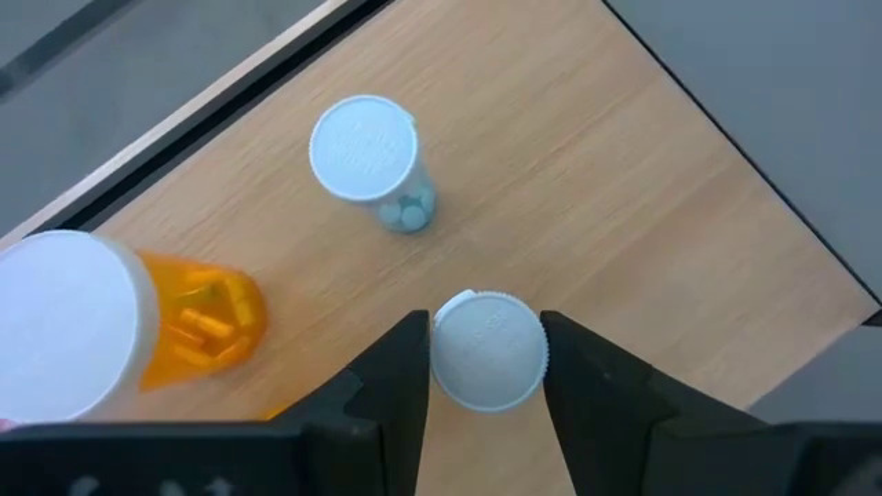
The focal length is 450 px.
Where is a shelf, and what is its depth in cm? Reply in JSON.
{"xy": [662, 207], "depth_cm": 15.7}
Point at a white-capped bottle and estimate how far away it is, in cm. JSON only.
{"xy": [485, 350], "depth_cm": 9.7}
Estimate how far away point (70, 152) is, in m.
1.157
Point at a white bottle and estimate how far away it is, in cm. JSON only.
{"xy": [367, 156], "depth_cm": 10.3}
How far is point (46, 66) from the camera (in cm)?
119.2
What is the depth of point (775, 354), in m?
0.148
